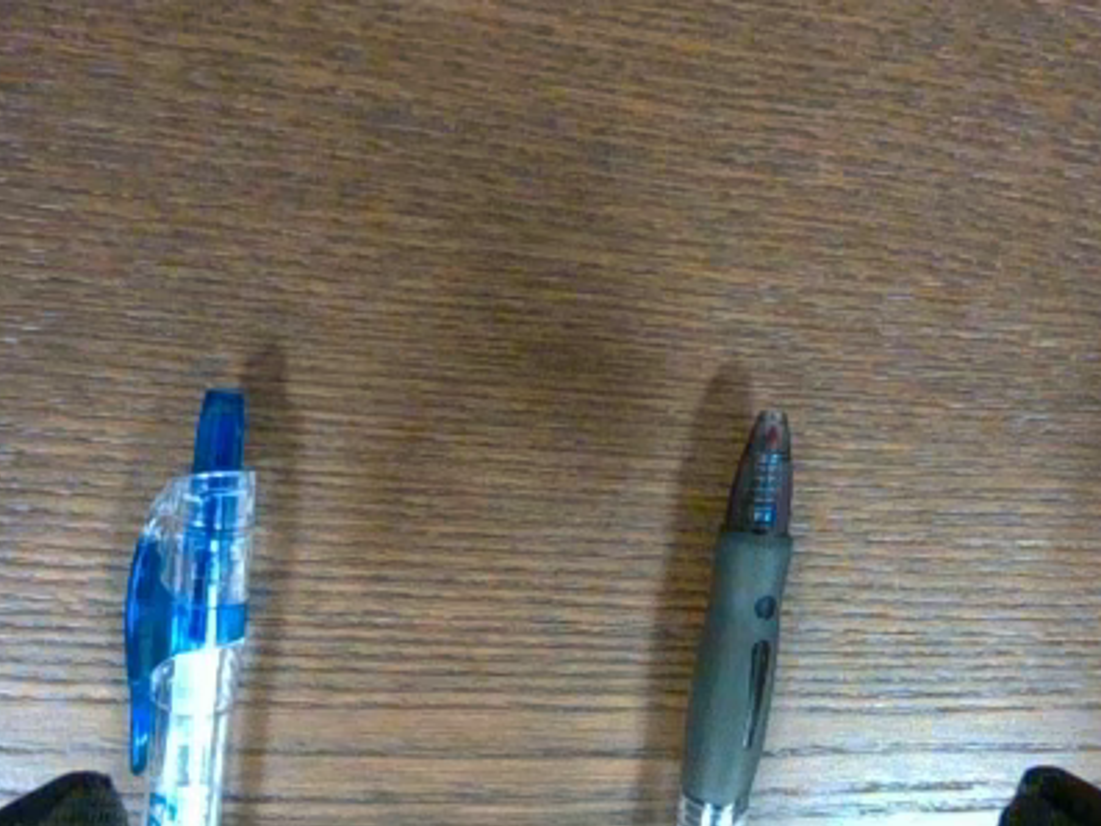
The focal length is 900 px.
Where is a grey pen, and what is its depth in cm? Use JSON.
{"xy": [739, 641], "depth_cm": 12.6}
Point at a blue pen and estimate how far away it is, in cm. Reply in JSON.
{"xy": [192, 558], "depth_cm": 11.7}
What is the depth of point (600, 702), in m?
0.136
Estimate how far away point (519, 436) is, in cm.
12.8
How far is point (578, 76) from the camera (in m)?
0.120
